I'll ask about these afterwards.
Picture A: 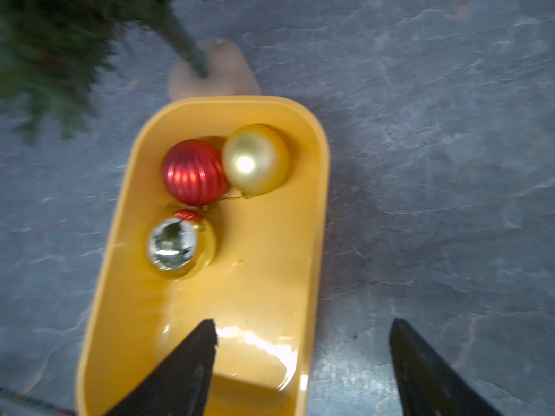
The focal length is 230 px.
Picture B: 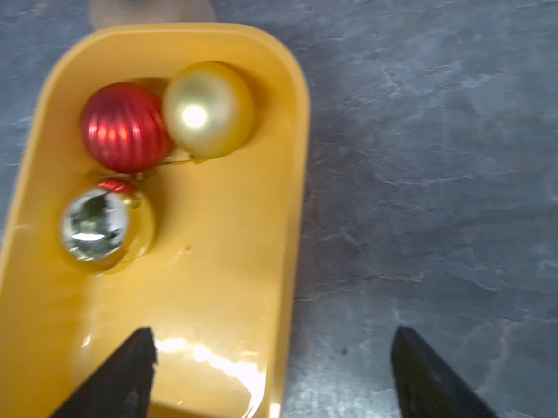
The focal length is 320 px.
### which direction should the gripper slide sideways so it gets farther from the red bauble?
Right

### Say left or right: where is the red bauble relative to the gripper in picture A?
Left

